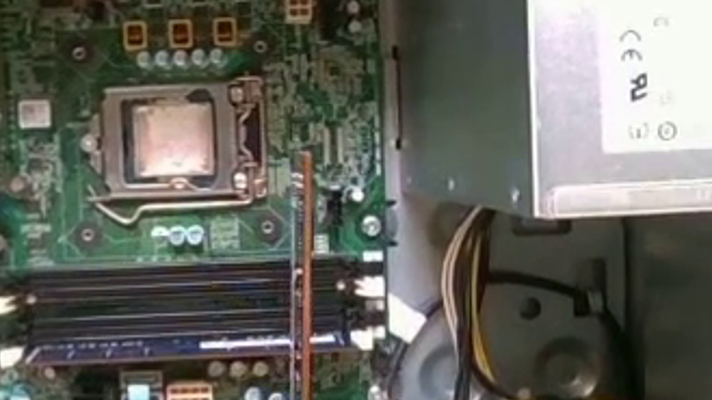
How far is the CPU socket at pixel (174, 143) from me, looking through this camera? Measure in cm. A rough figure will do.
~35 cm.
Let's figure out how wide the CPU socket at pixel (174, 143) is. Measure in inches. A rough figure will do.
~2 in.
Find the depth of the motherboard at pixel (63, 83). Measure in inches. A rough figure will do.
~14 in.
